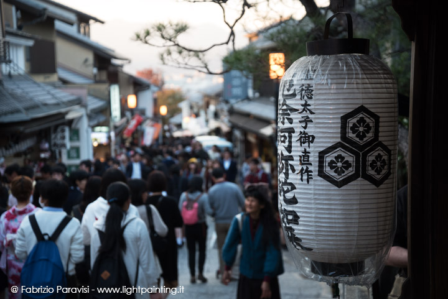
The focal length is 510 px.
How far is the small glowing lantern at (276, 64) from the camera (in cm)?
641.0
